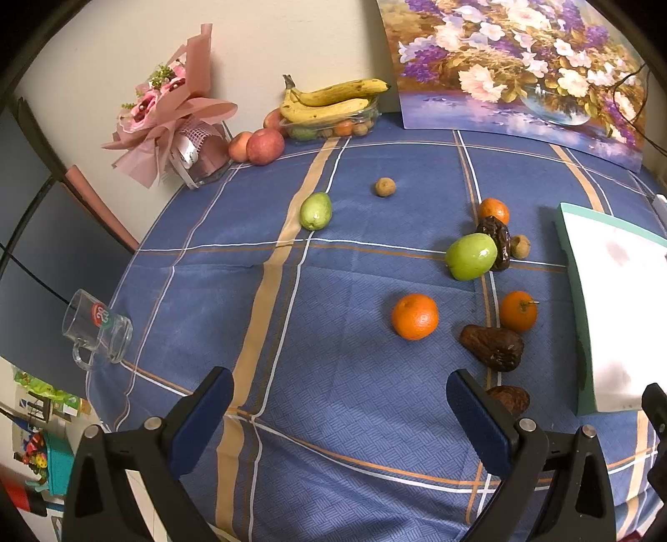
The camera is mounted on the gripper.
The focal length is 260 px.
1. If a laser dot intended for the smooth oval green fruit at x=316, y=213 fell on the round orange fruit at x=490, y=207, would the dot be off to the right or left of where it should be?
Right
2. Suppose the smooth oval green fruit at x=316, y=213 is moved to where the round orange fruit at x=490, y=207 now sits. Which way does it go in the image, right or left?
Right
